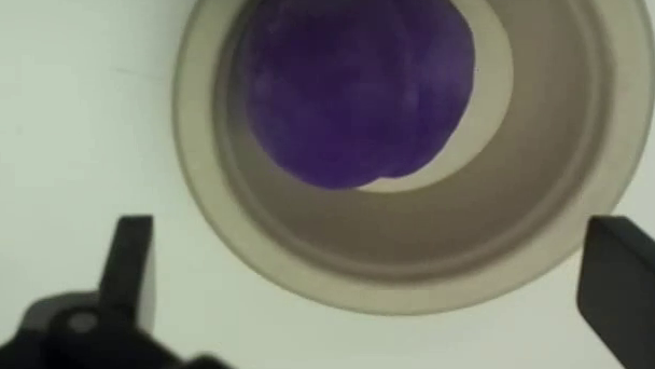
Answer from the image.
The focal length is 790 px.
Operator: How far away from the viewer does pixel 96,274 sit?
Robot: About 0.325 meters
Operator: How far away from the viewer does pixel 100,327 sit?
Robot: About 0.112 meters
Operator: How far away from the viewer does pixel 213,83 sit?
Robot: About 0.283 meters
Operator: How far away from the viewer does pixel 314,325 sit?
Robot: About 0.343 meters
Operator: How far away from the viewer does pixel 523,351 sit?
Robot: About 0.357 meters
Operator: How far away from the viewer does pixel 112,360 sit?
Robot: About 0.105 meters
